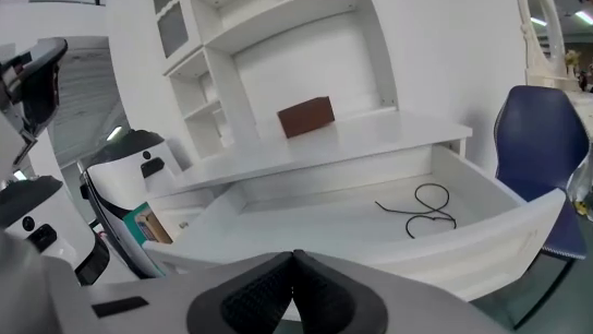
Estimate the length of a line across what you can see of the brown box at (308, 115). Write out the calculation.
Real size ~ 19.4 cm
Edges: (282, 125), (331, 108)
Apparent size = sqrt((331 - 282)**2 + (125 - 108)**2) = 52 px
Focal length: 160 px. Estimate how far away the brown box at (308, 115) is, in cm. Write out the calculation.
Distance from the camera = focal length * real size / apparent size = 160 * 19.4 / 52 = 59.7 cm
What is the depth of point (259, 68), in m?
0.787
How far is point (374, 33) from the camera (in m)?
0.496
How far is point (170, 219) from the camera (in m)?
0.508
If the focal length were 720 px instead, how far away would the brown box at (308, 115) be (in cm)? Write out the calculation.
Distance from the camera = focal length * real size / apparent size = 720 * 19.4 / 52 = 268.6 cm
